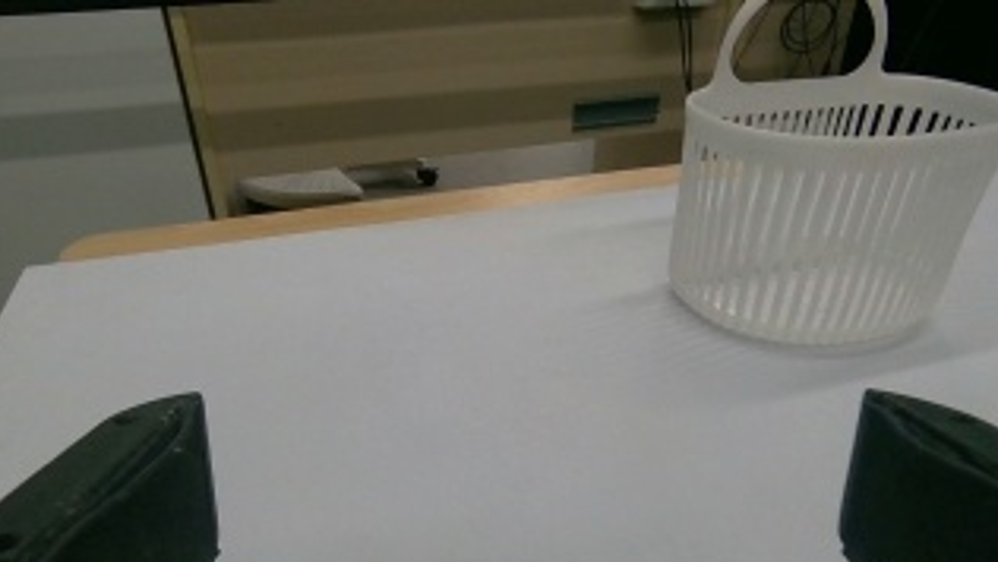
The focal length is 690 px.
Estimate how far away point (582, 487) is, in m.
0.237
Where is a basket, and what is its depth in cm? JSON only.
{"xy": [832, 222], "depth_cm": 26.7}
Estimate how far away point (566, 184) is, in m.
0.531
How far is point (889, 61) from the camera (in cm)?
128.7
